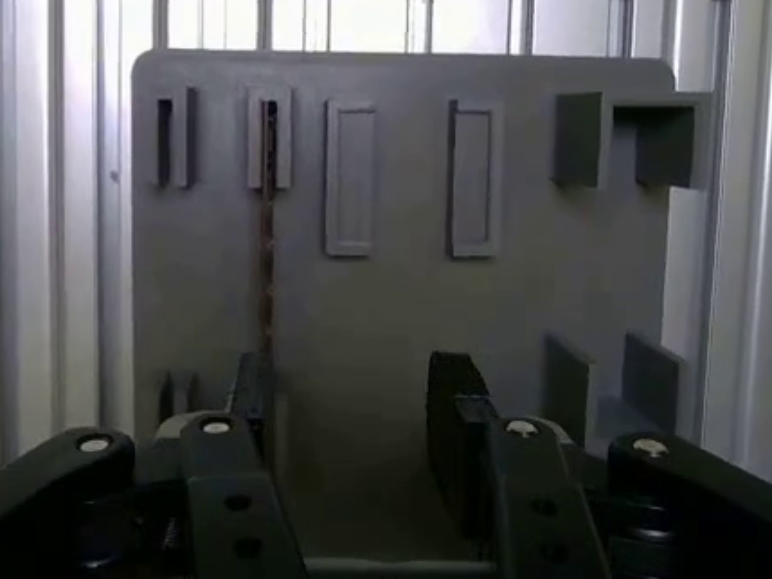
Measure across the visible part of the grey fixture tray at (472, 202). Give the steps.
Real size ≈ 20.4 cm
Edges: (135, 303), (658, 310)
Apparent size = sqrt((658 - 135)^2 + (310 - 303)^2) = 523 px
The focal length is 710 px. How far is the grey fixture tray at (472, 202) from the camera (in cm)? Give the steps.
Depth = focal length * real size / apparent size = 710 * 20.4 / 523 = 27.7 cm
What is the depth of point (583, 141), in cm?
24.6
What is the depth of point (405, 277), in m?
0.273
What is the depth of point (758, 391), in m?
0.288
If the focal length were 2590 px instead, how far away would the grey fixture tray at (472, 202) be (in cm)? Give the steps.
Depth = focal length * real size / apparent size = 2590 * 20.4 / 523 = 101.0 cm
